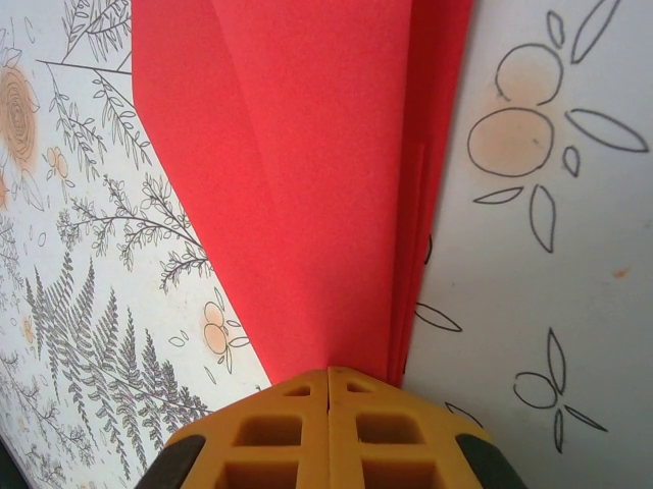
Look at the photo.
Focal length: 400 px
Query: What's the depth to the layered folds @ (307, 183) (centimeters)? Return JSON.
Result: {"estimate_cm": 8.2}
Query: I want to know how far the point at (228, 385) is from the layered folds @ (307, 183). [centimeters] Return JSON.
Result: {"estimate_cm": 7.2}
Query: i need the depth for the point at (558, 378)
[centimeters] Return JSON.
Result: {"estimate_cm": 6.5}
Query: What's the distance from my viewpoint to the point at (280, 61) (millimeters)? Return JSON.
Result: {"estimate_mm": 79}
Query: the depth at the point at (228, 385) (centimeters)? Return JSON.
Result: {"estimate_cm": 12.1}
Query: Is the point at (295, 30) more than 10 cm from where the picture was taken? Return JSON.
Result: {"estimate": false}
